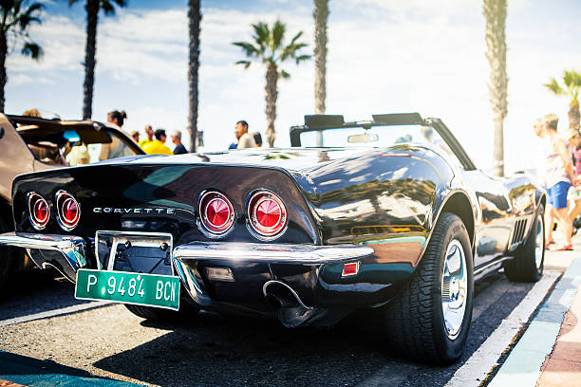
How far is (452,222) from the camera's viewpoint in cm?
263

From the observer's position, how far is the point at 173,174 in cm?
229

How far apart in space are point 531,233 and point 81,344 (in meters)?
3.76

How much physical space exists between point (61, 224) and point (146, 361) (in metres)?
0.82

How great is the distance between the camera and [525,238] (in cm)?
449

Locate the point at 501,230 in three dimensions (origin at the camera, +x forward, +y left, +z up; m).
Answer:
(3.65, -1.49, -0.26)

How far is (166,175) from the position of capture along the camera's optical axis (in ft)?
7.57

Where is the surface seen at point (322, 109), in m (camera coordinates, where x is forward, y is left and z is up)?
(15.02, -0.92, 2.43)

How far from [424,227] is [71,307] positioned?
9.15ft

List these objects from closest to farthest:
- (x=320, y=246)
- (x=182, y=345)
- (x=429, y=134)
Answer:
(x=320, y=246) < (x=182, y=345) < (x=429, y=134)

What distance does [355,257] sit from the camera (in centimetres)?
205

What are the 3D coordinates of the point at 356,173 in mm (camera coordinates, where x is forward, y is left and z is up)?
(2203, -280, 87)

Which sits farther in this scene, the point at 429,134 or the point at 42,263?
the point at 429,134

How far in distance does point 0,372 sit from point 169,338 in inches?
40.2

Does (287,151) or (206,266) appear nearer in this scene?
(206,266)

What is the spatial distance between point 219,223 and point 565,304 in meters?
2.90

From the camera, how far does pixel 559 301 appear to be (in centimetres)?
395

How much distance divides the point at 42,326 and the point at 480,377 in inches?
104

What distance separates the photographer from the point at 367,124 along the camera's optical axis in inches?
151

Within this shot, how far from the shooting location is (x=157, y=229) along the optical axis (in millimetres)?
2281

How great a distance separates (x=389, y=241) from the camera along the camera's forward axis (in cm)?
222

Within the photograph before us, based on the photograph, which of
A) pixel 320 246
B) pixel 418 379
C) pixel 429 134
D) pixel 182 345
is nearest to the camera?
pixel 320 246
